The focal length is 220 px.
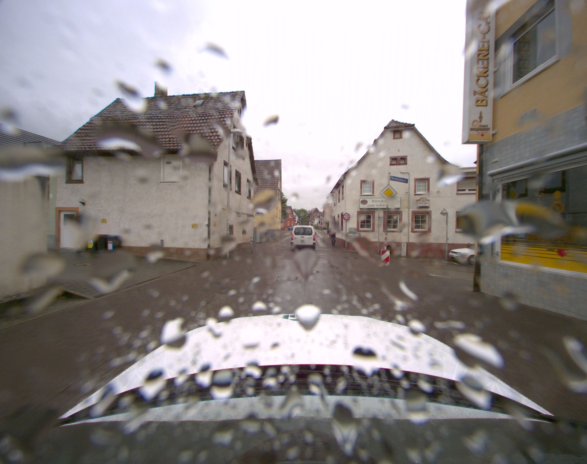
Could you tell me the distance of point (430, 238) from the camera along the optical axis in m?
16.4

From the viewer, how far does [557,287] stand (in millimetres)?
4212

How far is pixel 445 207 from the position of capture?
16.1m

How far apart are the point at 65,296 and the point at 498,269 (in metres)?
9.87

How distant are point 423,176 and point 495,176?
483 inches

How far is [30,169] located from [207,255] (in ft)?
21.4

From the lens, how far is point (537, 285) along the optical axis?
4.56 metres

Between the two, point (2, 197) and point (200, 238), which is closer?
point (2, 197)

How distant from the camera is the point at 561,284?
4145 mm

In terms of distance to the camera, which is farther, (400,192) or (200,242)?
(400,192)

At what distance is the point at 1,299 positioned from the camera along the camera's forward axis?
12.4 ft

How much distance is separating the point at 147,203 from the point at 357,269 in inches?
399

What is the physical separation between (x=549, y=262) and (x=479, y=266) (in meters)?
1.61

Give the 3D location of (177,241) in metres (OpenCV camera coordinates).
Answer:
(-5.71, 0.52, 10.46)

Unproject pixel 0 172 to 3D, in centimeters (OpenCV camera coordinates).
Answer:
(-509, -98, 377)

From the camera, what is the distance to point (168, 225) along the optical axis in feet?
34.5

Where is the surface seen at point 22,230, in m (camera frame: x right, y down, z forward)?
(-5.17, -0.01, 4.13)

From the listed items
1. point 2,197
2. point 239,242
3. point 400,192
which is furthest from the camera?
point 400,192

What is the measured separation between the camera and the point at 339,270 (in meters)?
7.59

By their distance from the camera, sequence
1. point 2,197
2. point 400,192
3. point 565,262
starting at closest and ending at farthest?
point 2,197, point 565,262, point 400,192

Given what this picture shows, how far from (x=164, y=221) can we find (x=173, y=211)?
669mm

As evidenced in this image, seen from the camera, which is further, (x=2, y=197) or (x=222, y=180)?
(x=222, y=180)

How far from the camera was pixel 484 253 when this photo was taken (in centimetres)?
598
